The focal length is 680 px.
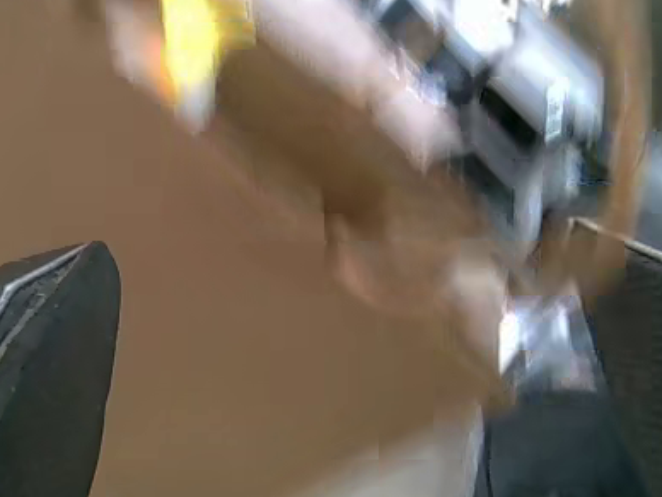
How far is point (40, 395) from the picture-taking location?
6.4 centimetres

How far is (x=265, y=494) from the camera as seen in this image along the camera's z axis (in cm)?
20.1

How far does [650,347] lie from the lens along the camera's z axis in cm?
8.4

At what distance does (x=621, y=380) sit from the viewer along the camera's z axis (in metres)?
0.09

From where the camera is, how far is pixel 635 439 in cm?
9.2

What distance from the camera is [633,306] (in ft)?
0.28

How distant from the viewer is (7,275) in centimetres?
7.2
